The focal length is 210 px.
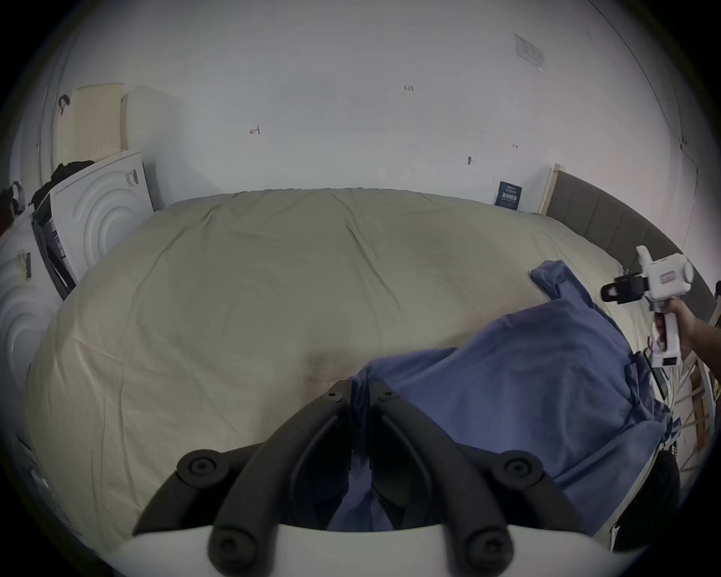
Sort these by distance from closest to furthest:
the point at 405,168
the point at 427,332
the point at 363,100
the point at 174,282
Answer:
the point at 427,332
the point at 174,282
the point at 363,100
the point at 405,168

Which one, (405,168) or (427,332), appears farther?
(405,168)

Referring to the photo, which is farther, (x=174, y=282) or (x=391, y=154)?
(x=391, y=154)

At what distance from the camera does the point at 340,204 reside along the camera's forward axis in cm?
59.6

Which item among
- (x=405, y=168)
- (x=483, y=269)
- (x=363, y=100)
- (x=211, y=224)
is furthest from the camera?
(x=405, y=168)

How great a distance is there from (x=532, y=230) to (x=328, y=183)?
2.843ft

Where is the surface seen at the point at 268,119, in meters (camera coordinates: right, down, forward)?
(-0.387, -0.716, 0.655)

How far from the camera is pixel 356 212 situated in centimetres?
54.1

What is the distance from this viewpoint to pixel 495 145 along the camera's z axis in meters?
0.760

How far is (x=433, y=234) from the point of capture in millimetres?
464

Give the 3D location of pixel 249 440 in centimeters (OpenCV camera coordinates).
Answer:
(-9.5, 13.0, 13.7)

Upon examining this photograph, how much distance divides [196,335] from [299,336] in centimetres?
13.6

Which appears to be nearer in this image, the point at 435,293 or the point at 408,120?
the point at 435,293

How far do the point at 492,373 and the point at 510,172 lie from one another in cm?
116.2

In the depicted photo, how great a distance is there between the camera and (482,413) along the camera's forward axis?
0.171 metres

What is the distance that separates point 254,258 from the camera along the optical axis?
1.128 feet

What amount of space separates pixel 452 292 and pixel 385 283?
0.338ft

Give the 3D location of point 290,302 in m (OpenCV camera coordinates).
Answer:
(-0.091, 0.017, 0.269)

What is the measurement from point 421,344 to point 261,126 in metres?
1.000

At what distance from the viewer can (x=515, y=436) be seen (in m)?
0.142

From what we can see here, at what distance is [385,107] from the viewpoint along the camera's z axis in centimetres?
67.1

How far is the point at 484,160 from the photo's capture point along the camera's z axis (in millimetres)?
817

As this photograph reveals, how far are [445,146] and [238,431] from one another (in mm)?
1121
